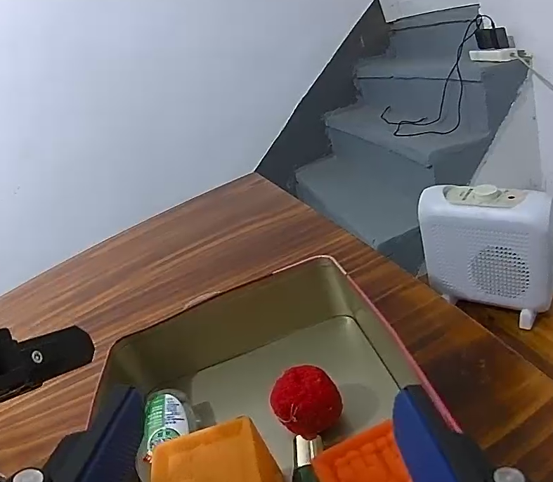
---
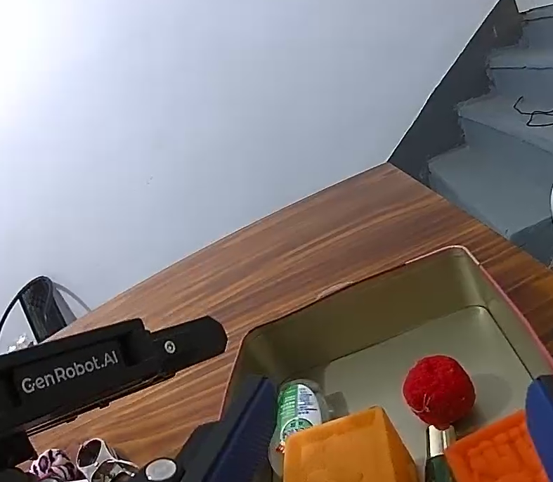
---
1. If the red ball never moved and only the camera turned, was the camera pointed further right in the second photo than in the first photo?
no
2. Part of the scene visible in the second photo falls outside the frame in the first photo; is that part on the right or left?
left
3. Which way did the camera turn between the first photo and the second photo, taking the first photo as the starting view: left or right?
left
